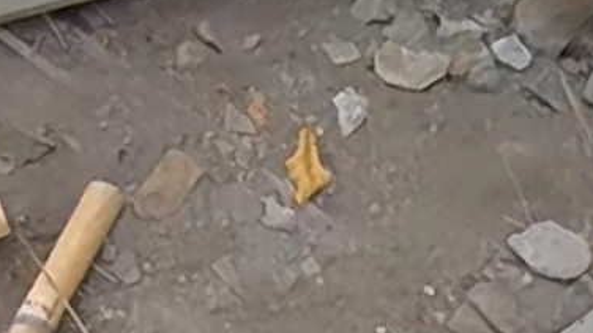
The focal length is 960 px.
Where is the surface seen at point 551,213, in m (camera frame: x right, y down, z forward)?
(0.246, 0.046, 0.979)

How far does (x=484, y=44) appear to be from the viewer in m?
1.06

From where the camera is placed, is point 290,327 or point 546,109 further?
point 546,109

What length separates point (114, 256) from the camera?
899mm

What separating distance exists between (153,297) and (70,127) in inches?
7.97

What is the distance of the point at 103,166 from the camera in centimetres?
94.2

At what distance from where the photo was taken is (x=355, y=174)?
0.98 m

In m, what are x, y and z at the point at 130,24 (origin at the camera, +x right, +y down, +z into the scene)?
(-0.184, -0.157, 1.042)

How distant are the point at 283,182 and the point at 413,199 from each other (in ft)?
0.43

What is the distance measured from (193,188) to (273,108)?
132mm

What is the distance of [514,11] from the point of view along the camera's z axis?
107.8 cm

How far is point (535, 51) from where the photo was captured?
3.480 ft

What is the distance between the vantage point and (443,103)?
1.03 metres

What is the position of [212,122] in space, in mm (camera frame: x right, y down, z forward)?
(-88, -46, 991)

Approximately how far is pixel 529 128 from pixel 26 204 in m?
0.52

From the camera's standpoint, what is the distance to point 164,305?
89.3cm

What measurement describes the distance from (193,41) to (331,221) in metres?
0.25

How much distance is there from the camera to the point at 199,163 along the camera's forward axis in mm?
959

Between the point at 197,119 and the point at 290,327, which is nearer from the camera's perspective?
the point at 290,327

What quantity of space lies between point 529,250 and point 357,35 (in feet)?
0.95

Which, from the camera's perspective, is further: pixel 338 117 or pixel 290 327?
pixel 338 117
